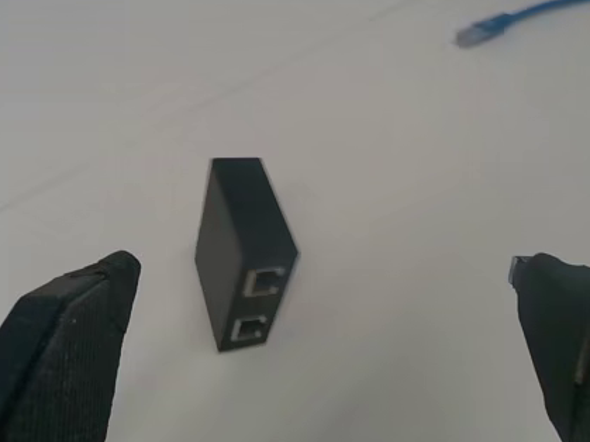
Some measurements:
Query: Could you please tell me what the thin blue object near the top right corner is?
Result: A cable with a plug
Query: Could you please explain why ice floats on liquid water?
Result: Ice floats because water expands as it freezes, making ice less dense than liquid water.
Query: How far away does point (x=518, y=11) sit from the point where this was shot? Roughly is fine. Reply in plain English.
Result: The photo places point (x=518, y=11) at a depth of 352 millimeters.
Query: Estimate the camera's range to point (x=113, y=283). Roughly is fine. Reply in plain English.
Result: Seen from the camera, point (x=113, y=283) lies at a depth of 89 millimeters.
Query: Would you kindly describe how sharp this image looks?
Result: The image is somewhat soft and blurry overall.
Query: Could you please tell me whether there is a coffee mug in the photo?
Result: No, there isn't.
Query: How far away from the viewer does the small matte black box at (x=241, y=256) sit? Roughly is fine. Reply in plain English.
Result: The distance between the lens and the small matte black box at (x=241, y=256) is 158 millimeters.
